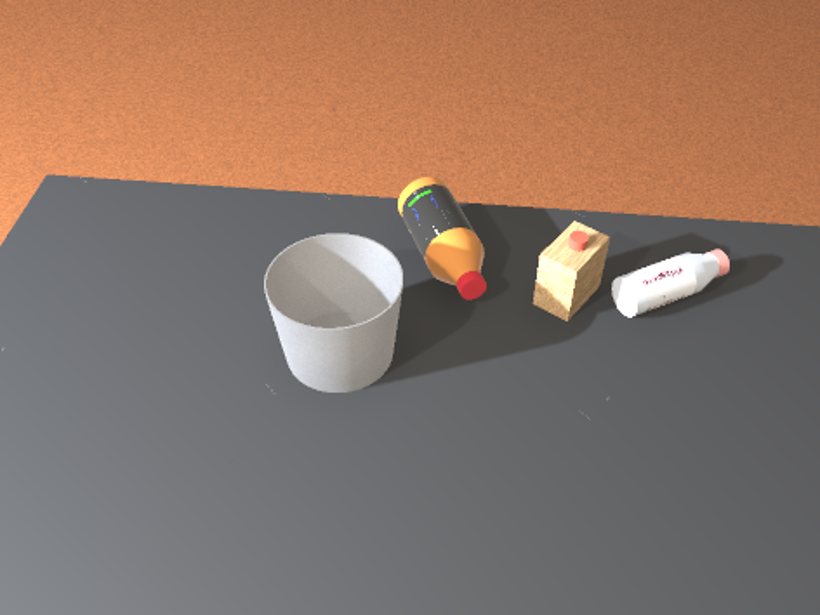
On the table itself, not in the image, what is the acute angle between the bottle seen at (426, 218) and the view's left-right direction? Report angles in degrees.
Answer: 71°
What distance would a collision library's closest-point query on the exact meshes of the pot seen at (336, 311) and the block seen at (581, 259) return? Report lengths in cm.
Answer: 15.7 cm
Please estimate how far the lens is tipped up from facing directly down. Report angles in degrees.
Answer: 44°
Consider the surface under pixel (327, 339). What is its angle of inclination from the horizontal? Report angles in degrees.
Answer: 84°
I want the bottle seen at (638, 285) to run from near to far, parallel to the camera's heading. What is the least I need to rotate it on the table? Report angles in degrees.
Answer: 64°
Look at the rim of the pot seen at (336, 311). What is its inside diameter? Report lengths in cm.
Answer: 13.0 cm
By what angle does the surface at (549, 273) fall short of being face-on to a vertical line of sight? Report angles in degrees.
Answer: 90°
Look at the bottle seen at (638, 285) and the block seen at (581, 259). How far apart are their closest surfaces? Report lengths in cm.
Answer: 1.8 cm
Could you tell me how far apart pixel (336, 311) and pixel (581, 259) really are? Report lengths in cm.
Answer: 26.8 cm
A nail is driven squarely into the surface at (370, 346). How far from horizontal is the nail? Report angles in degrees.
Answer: 6°
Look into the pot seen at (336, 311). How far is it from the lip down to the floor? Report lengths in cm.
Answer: 10.2 cm
